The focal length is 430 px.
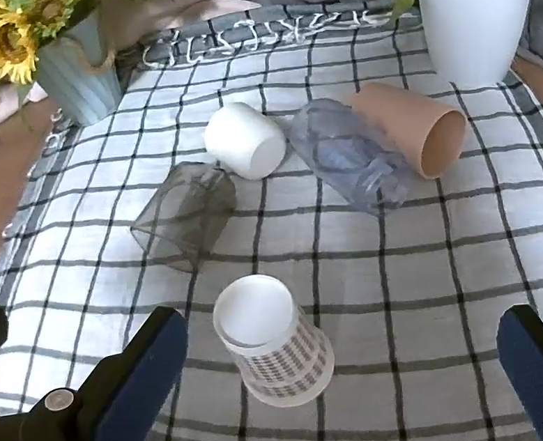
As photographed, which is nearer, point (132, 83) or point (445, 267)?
point (445, 267)

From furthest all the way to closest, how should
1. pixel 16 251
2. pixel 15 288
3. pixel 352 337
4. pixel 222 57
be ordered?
1. pixel 222 57
2. pixel 16 251
3. pixel 15 288
4. pixel 352 337

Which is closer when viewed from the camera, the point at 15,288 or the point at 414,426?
the point at 414,426

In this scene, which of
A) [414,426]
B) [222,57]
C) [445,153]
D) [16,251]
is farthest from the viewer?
[222,57]

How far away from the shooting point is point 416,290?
1.091ft

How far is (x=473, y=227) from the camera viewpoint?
35.2 centimetres

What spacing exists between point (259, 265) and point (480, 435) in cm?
23.4

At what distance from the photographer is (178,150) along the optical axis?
51.9 cm

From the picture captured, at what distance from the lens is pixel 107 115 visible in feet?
2.02

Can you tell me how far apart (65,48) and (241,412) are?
0.48 meters

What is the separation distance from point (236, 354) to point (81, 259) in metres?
0.28

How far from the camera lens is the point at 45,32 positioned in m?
0.42

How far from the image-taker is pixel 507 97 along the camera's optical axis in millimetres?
442

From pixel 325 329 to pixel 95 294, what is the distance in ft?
0.78

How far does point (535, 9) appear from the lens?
0.45 metres

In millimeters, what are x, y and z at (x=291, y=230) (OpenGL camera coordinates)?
(18, -10, -402)

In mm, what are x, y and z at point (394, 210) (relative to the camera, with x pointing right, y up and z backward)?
(114, 9, -387)

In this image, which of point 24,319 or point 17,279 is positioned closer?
point 24,319

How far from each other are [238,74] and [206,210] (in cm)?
25.4

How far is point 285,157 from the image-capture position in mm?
463

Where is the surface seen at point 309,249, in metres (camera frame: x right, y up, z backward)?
(0.034, -0.026, -0.385)

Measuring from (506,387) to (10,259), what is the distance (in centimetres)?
55.0

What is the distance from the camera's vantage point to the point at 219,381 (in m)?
0.33
